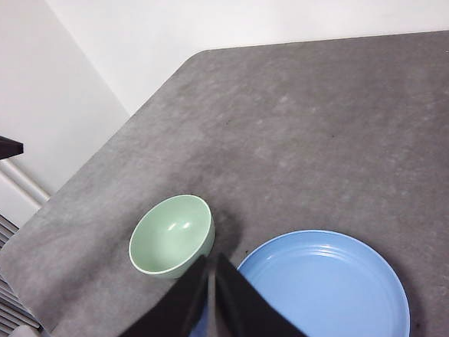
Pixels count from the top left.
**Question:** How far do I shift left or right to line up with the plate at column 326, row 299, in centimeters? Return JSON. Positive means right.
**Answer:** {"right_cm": 13.2}

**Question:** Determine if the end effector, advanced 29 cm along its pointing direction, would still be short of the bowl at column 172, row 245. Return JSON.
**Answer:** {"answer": true}

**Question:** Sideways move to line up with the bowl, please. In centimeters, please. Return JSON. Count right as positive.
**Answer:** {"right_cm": -6.0}

